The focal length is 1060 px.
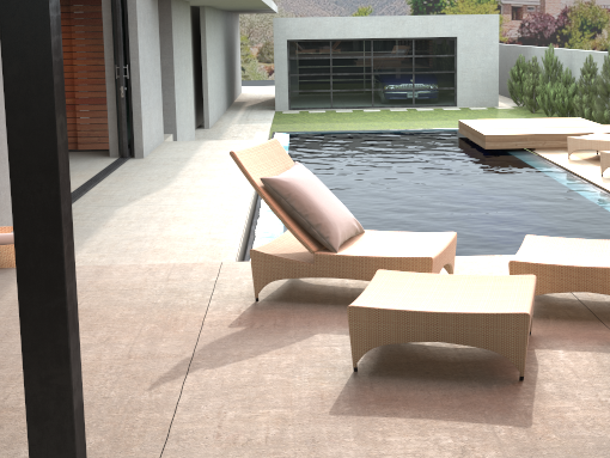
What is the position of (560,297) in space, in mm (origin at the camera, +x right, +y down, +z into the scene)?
(1395, 372, 5735)

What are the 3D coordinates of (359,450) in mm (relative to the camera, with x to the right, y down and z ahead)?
(193, 780, 3745)

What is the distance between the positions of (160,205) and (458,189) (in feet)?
10.6

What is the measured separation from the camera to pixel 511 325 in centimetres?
437

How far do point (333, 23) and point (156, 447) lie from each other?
93.7 feet

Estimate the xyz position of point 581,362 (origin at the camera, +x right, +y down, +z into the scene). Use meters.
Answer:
(1.22, 0.59, 4.62)

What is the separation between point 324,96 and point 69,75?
13.8 m

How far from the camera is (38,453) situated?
2791mm

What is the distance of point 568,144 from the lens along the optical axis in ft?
45.4

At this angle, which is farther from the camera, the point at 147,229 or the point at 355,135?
the point at 355,135

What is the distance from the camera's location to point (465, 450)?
372cm

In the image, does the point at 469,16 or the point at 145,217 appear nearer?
the point at 145,217

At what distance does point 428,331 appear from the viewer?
4.47 m

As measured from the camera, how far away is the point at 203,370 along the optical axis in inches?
184

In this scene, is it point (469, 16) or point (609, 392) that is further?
point (469, 16)

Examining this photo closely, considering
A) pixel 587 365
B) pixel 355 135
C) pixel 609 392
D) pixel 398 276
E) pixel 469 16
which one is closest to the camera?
pixel 609 392

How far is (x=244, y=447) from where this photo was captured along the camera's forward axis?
3798mm

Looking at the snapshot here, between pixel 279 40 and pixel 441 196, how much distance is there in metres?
21.3

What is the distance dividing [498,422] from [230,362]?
1.33m

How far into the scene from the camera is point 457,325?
443 centimetres

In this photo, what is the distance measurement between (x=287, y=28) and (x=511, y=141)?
1767 cm

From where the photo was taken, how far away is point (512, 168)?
13.2 m

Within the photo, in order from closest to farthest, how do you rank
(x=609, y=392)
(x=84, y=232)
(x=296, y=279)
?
(x=609, y=392)
(x=296, y=279)
(x=84, y=232)
